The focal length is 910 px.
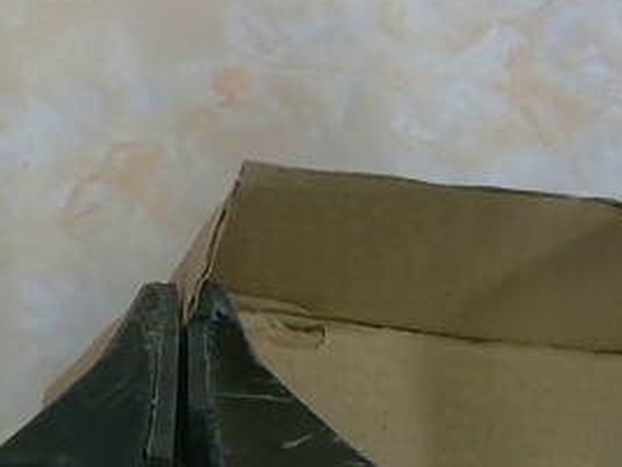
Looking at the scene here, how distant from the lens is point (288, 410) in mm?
94

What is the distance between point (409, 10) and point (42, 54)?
142 millimetres

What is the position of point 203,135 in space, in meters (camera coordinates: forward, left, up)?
(0.282, 0.034, 0.031)

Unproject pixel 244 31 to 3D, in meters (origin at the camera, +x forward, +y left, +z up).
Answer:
(0.303, 0.023, 0.068)

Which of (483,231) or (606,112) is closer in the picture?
(483,231)

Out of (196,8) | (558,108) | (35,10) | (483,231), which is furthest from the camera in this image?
(558,108)

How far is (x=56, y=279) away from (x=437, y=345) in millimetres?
106

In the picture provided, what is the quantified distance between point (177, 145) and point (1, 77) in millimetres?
57

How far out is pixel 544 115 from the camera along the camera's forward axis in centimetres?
35.3

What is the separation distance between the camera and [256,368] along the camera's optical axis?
10.6cm

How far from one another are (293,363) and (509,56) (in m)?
0.209

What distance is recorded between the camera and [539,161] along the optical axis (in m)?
0.343

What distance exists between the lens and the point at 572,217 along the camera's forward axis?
192 millimetres

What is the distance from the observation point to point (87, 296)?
0.813 ft

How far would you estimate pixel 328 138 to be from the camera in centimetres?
30.3

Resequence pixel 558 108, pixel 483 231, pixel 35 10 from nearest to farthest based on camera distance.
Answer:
pixel 483 231
pixel 35 10
pixel 558 108

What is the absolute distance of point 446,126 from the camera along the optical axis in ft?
1.081

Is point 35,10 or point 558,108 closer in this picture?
point 35,10

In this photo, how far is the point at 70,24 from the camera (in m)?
0.274

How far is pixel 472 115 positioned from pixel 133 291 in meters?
0.148

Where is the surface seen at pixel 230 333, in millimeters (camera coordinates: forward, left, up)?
(119, 11, -13)

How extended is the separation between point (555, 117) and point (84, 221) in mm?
190
